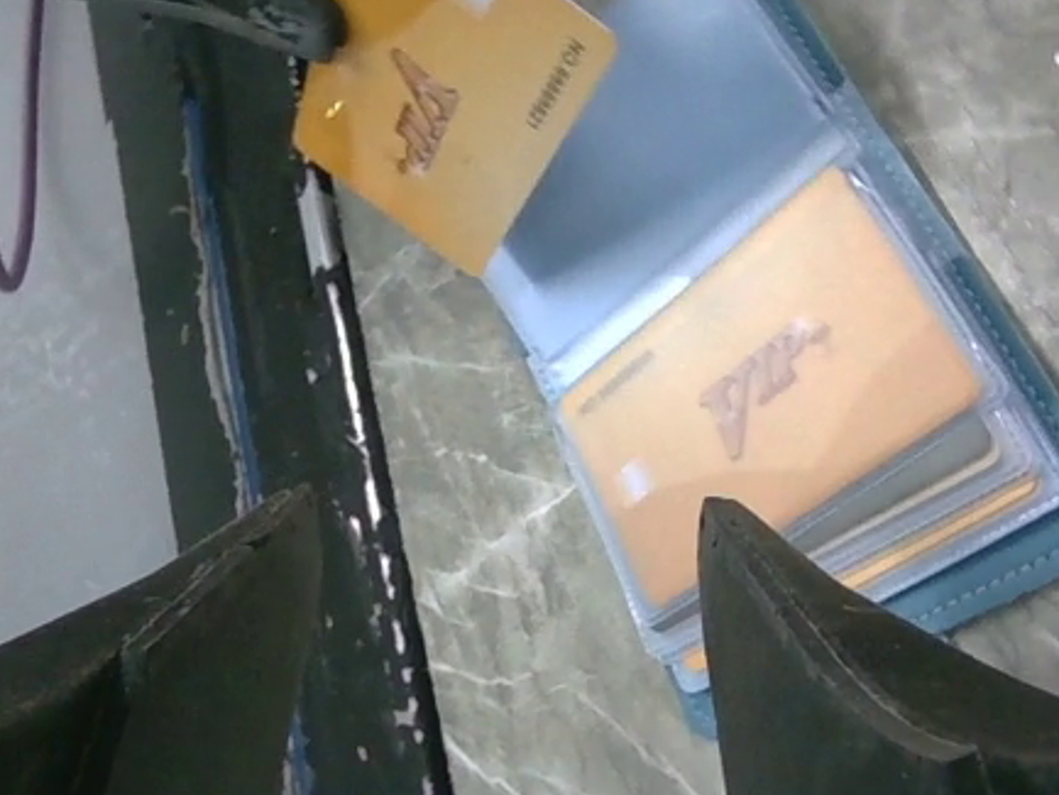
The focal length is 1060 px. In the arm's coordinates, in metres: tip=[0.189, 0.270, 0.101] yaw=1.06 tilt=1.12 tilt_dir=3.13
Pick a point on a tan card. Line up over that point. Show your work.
Tan card: at (441, 106)
Where the gripper would land: (799, 497)
Gap right in the image ≈ -0.051 m
Gap up in the image ≈ 0.076 m
Image right, in the arm's axes = (cos(yaw), sin(yaw)) = (cos(1.06), sin(1.06)) = (0.489, 0.872)
Image up, in the arm's axes = (-sin(yaw), cos(yaw)) = (-0.872, 0.489)
Move = gap right × image right + gap up × image up = -0.051 × (0.489, 0.872) + 0.076 × (-0.872, 0.489) = (-0.091, -0.007) m
Target = tip + move = (0.189, 0.270) + (-0.091, -0.007) = (0.098, 0.263) m
Length of the move = √((-0.091)² + (-0.007)²) = 0.091 m
Lined up already (within 0.02 m)? 0.091 ≥ 0.02, so no
